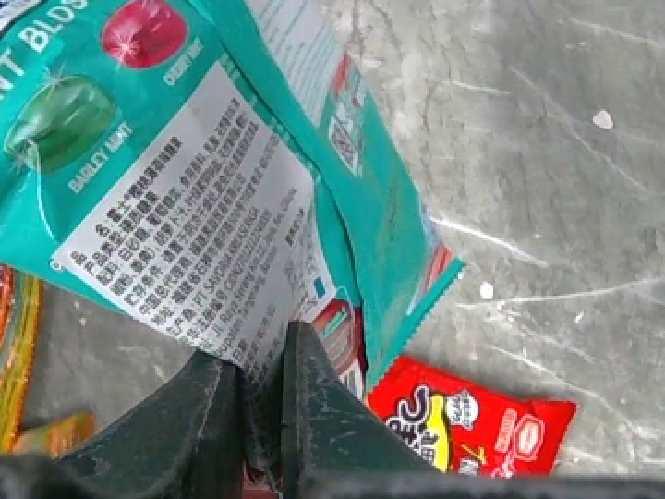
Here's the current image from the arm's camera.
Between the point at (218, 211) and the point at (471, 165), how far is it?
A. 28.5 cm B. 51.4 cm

A

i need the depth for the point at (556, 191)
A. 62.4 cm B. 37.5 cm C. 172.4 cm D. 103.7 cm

B

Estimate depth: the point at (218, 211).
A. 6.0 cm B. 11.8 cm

B

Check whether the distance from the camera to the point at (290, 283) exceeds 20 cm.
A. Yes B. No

B

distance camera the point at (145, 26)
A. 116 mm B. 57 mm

A

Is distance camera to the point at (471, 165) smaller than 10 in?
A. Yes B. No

B

